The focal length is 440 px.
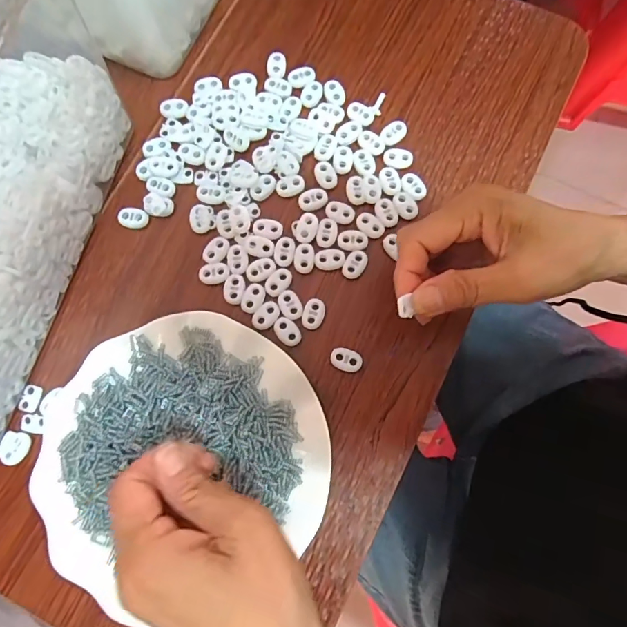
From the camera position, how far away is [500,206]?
23.1cm

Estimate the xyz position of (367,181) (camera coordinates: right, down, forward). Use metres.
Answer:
(0.041, -0.102, 0.337)

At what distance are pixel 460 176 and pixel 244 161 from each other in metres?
0.170

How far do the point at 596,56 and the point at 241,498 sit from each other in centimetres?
101.8

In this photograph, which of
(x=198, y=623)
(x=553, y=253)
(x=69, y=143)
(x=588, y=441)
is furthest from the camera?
(x=588, y=441)

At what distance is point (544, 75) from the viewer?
359 mm

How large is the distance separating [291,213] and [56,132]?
17.3cm

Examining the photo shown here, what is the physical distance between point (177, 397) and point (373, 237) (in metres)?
0.182

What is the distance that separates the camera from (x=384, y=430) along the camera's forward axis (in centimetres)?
31.0

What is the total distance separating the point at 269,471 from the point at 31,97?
308 millimetres

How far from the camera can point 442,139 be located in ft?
1.160

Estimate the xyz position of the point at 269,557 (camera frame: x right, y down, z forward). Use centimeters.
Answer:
(-2.0, 10.9, 19.5)

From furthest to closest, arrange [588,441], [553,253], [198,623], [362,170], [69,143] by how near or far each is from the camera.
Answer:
[588,441]
[362,170]
[69,143]
[553,253]
[198,623]

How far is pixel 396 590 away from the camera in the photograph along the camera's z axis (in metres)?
0.371

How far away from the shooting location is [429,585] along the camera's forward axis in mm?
359

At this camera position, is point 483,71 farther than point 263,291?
Yes

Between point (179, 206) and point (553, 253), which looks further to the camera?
point (179, 206)

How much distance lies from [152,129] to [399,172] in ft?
0.658

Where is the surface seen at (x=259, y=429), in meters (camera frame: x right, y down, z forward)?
(-0.036, 0.078, 0.294)

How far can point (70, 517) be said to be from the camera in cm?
28.0

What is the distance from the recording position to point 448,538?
373mm

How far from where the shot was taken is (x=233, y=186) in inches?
13.30
